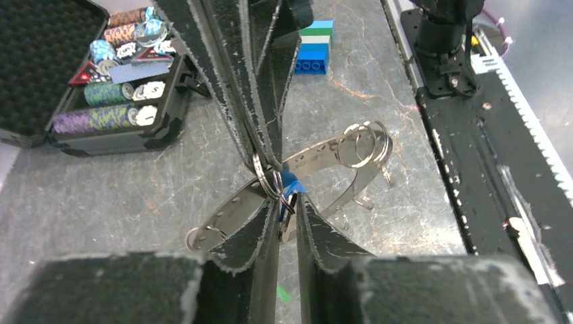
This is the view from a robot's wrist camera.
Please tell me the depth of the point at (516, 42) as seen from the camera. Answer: 443 mm
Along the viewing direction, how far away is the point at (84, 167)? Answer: 488 mm
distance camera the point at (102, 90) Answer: 462 mm
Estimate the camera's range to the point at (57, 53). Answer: 532 mm
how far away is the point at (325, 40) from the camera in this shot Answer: 481 mm
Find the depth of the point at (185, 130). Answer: 484 mm
